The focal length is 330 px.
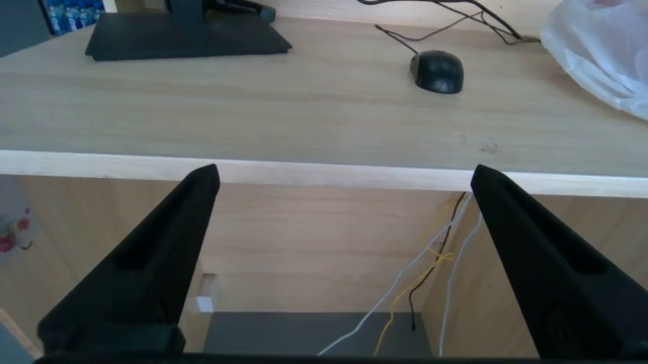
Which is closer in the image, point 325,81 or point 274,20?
point 325,81

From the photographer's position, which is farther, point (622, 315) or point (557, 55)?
point (557, 55)

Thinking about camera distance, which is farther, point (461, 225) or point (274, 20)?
point (461, 225)

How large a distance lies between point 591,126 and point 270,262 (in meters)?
0.830

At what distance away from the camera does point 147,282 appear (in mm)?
77

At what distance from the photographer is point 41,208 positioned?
0.326m

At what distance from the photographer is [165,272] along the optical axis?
86 millimetres

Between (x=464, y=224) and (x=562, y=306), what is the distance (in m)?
0.870

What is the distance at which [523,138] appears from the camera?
26.3 centimetres

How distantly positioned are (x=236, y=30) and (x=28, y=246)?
0.340 metres

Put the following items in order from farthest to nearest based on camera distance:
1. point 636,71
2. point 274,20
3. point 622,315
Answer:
point 274,20
point 636,71
point 622,315

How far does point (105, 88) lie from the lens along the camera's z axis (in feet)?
0.936

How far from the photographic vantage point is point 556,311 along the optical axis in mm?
84

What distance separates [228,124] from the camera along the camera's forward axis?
9.48 inches

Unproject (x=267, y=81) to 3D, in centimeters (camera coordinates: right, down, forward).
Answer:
(-5.4, -10.9, 33.1)

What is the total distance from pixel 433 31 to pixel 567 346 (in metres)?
0.604

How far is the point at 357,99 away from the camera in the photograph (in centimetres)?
30.9

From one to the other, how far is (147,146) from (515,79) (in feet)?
1.349

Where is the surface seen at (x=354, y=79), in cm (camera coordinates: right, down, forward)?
(3.6, -11.9, 35.5)

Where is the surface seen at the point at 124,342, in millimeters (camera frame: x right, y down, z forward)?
(-38, 29, 64)

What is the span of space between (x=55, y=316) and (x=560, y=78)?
53.8cm

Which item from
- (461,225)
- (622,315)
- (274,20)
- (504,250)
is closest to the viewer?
(622,315)

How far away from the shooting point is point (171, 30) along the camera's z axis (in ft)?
1.387
